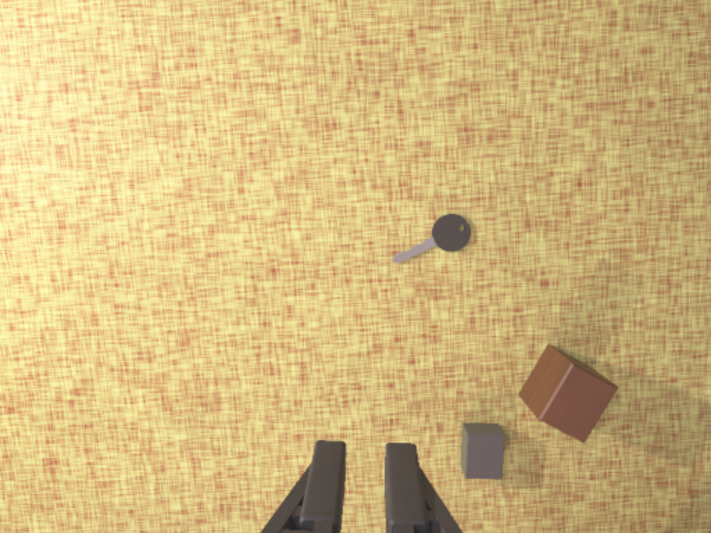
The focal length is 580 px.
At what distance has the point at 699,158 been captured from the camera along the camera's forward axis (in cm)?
37.4

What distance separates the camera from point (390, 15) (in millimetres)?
361

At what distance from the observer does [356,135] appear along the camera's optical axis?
371 mm

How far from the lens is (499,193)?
1.234ft

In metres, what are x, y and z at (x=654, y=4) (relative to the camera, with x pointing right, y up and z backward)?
(0.186, 0.163, -0.361)

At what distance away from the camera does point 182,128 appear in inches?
14.55

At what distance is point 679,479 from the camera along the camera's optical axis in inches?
15.85

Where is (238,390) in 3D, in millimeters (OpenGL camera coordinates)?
(-79, -84, -392)

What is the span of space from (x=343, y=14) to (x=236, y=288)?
0.186 metres

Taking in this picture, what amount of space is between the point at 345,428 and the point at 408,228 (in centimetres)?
14.3

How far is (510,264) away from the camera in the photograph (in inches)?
15.04

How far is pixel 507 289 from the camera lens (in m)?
0.384

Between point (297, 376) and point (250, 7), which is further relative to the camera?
point (297, 376)

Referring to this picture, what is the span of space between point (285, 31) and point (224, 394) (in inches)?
9.45

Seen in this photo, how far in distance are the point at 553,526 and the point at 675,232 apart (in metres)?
0.218

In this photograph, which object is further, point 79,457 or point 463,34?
point 79,457
